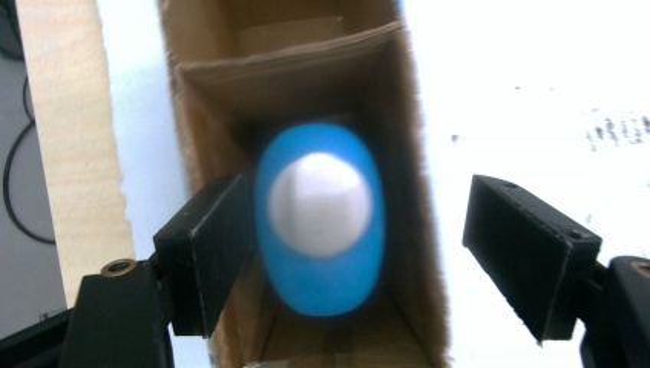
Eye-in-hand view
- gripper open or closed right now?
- open
- Is point [235, 105] more remote from the camera than point [601, 71]?
- No
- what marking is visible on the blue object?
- It has a plain whitish round area in the middle of its blue surface.
- How far does the brown carton @ [292, 75] lie from the point of view of this shot in centimeters? Roughly is fine.
- 15 cm
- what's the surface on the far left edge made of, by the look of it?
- light-coloured wood
